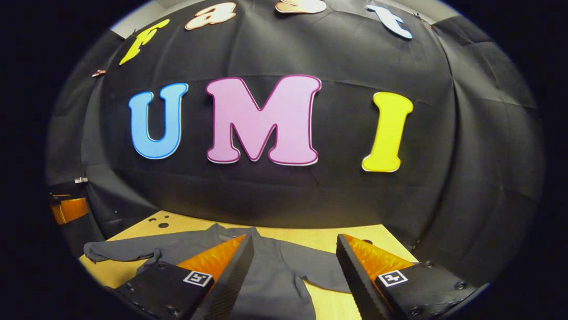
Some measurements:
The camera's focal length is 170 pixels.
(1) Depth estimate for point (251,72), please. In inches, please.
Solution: Looks like 17.4 in.
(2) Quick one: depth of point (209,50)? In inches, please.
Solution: Around 16.1 in.
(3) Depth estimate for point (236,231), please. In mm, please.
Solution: It's about 570 mm away.
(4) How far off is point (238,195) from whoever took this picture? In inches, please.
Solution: 22.8 in or so.
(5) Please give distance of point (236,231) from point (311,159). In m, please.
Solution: Looks like 0.406 m.
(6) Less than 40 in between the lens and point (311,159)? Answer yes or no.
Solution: Yes.
